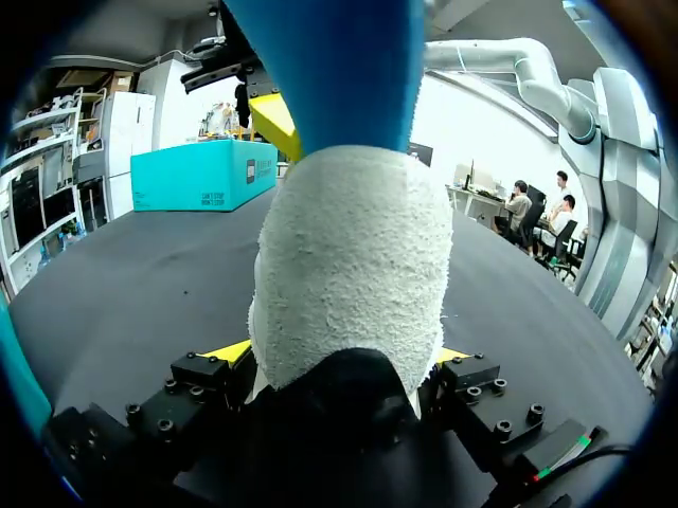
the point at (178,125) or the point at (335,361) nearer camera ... The point at (335,361)
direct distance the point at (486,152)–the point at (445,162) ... 89.1cm
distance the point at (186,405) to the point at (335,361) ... 5.1cm
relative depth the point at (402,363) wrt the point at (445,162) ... -282.6cm
